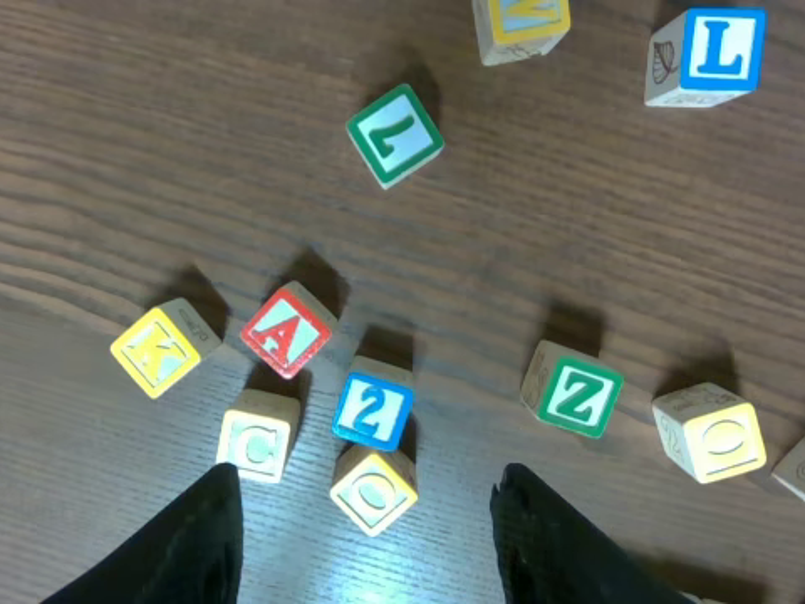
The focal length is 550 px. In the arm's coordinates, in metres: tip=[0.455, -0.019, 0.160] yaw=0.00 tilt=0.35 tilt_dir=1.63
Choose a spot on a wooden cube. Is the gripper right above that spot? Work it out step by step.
Wooden cube: at (260, 421)
Going straight down, the gripper lands at: (368, 335)
Gap right in the picture ≈ -0.046 m
Gap up in the picture ≈ -0.033 m
Picture right, in the arm's axes = (cos(yaw), sin(yaw)) = (cos(0.00), sin(0.00)) = (1.000, 0.000)
Picture up, in the arm's axes = (-sin(yaw), cos(yaw)) = (0.000, 1.000)
Move = gap right · picture right + gap up · picture up = -0.046 · (1.000, 0.000) + (-0.033) · (0.000, 1.000) = (-0.046, -0.033) m
Goal = tip + move = (0.455, -0.019) + (-0.046, -0.033) = (0.409, -0.052) m
Length of the move = √((-0.046)² + (-0.033)²) = 0.057 m
Lined up (within 0.02 m)? 0.057 ≥ 0.02, so no
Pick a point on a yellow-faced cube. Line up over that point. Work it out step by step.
Yellow-faced cube: at (706, 420)
Going straight down, the gripper lands at: (368, 335)
Gap right in the picture ≈ 0.143 m
Gap up in the picture ≈ -0.029 m
Picture right, in the arm's axes = (cos(yaw), sin(yaw)) = (cos(0.00), sin(0.00)) = (1.000, 0.000)
Picture up, in the arm's axes = (-sin(yaw), cos(yaw)) = (0.000, 1.000)
Move = gap right · picture right + gap up · picture up = 0.143 · (1.000, 0.000) + (-0.029) · (0.000, 1.000) = (0.143, -0.029) m
Goal = tip + move = (0.455, -0.019) + (0.143, -0.029) = (0.598, -0.048) m
Length of the move = √(0.143² + (-0.029)²) = 0.146 m
Lined up to begin with (within 0.02 m)? 0.146 ≥ 0.02, so no
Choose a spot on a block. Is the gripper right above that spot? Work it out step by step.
Block: at (706, 49)
Going straight down, the gripper lands at: (368, 335)
Gap right in the picture ≈ 0.130 m
Gap up in the picture ≈ 0.119 m
Picture right, in the arm's axes = (cos(yaw), sin(yaw)) = (cos(0.00), sin(0.00)) = (1.000, 0.000)
Picture up, in the arm's axes = (-sin(yaw), cos(yaw)) = (0.000, 1.000)
Move = gap right · picture right + gap up · picture up = 0.130 · (1.000, 0.000) + 0.119 · (0.000, 1.000) = (0.130, 0.119) m
Goal = tip + move = (0.455, -0.019) + (0.130, 0.119) = (0.585, 0.100) m
Length of the move = √(0.130² + 0.119²) = 0.176 m
Lined up (within 0.02 m)? 0.176 ≥ 0.02, so no
